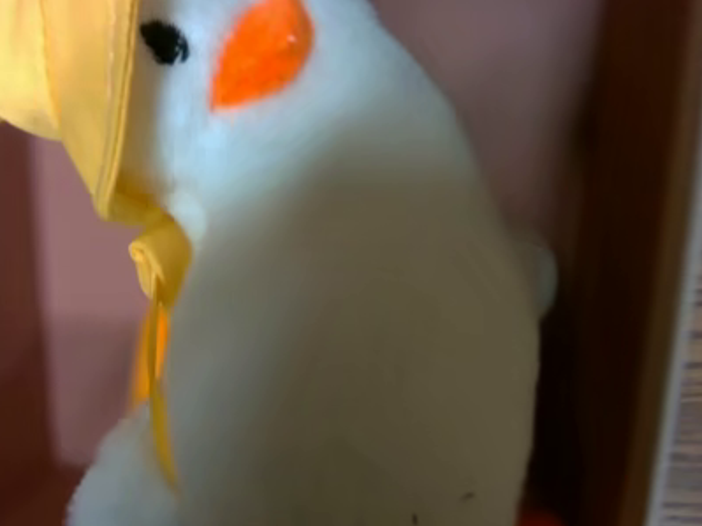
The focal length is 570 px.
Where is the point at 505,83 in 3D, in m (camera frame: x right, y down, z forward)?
(0.045, -0.053, 0.170)

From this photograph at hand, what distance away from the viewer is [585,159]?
0.168 m

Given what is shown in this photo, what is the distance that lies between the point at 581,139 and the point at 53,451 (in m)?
0.219

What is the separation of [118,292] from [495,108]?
14.4cm

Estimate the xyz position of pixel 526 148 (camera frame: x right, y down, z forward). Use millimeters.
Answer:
(52, -34, 171)

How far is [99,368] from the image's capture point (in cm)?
21.4

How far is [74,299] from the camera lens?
0.211m

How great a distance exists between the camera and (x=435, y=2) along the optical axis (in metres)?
0.172

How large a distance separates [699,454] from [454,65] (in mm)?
140

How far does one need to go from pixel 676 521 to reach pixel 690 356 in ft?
0.178

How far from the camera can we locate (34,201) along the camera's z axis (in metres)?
0.205

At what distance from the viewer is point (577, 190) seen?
170mm

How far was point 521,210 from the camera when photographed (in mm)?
174

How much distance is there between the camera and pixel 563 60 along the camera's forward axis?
166mm

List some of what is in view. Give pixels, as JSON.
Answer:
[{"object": "box wall", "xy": [660, 285]}, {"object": "white plush duck", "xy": [343, 356]}]
